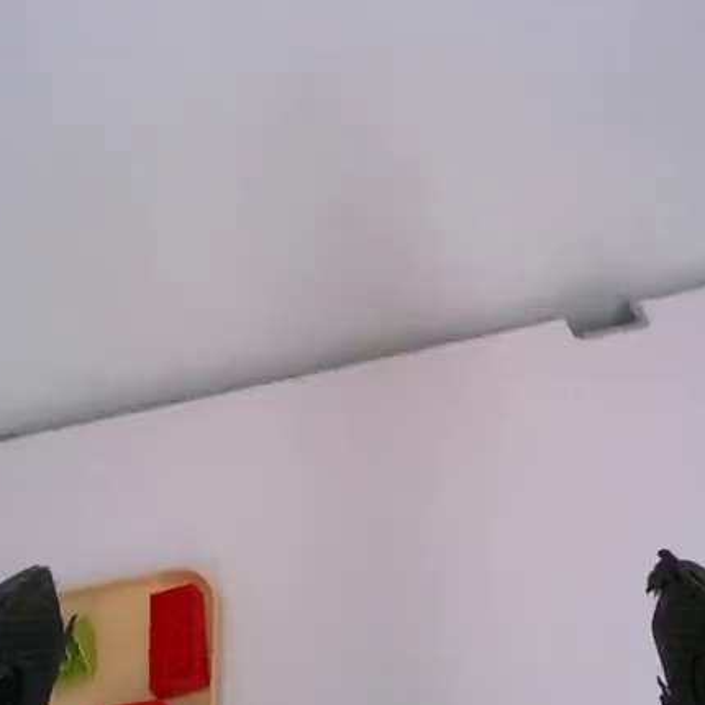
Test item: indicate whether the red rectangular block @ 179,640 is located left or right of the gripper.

left

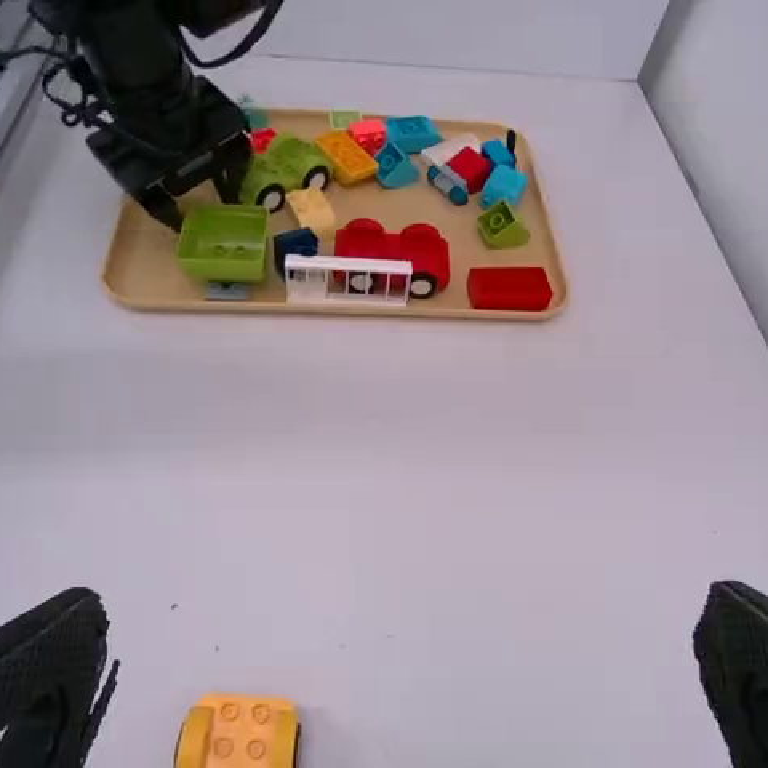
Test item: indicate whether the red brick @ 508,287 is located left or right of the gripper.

right

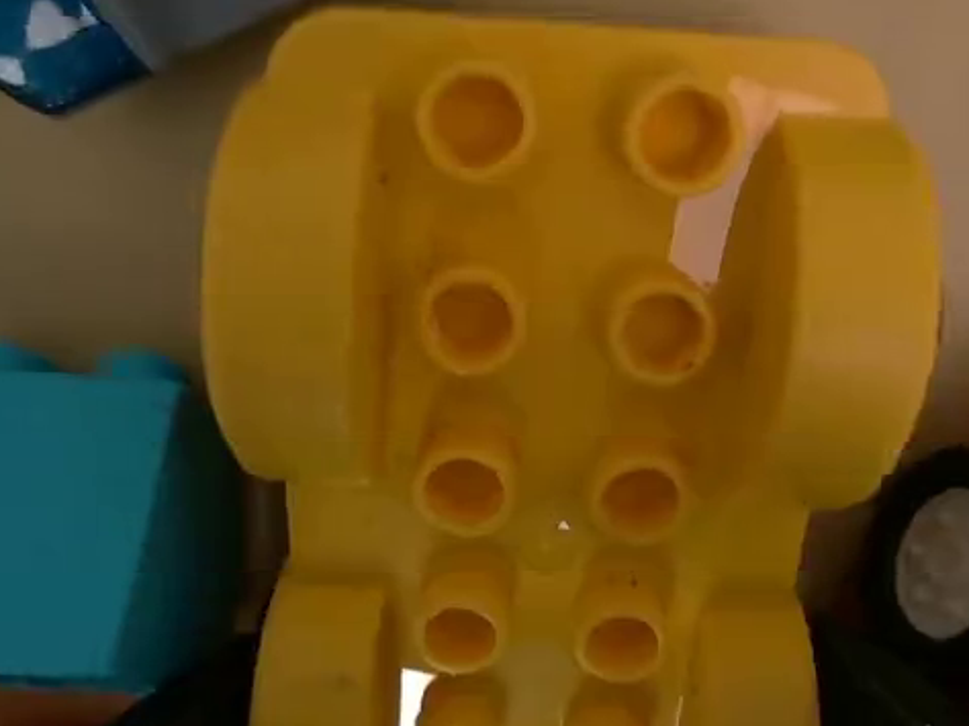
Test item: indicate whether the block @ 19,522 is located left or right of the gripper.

left

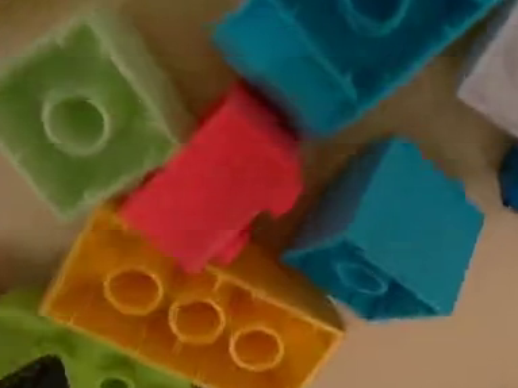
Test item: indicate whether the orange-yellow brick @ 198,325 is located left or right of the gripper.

left

